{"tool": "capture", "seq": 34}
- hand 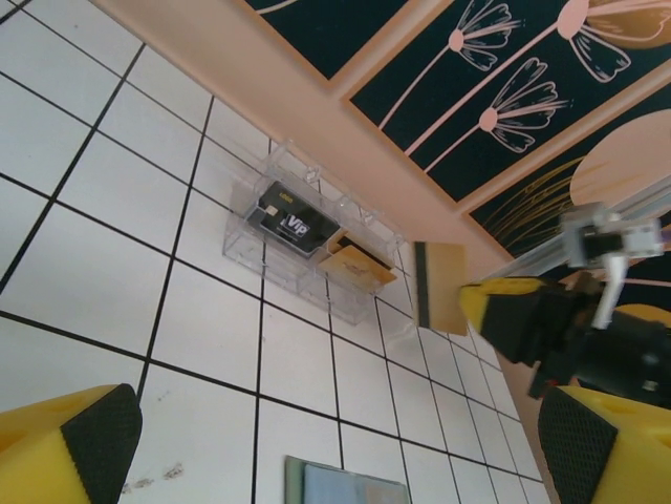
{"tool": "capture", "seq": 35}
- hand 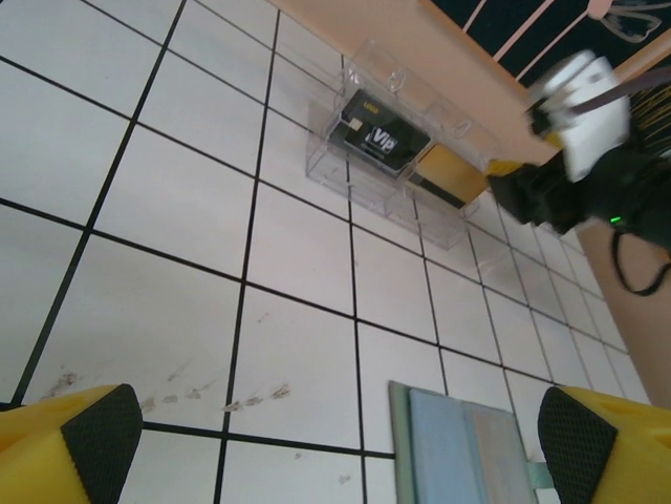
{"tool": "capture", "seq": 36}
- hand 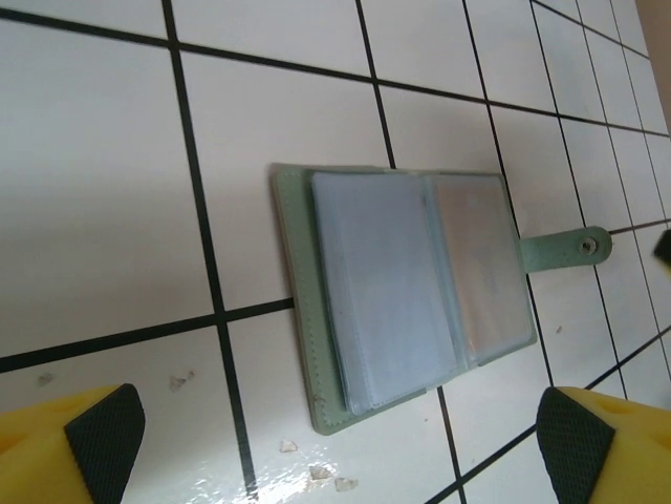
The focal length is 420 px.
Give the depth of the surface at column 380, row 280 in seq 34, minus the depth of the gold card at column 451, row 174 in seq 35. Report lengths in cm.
7.1

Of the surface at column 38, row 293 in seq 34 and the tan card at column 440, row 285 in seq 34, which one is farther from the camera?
tan card at column 440, row 285 in seq 34

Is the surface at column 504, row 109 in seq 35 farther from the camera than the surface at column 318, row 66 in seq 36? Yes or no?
Yes.

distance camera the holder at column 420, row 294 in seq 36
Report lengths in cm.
19.1

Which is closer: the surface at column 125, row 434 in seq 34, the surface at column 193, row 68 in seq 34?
surface at column 125, row 434 in seq 34

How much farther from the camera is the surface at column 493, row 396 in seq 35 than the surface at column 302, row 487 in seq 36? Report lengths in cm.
25.0

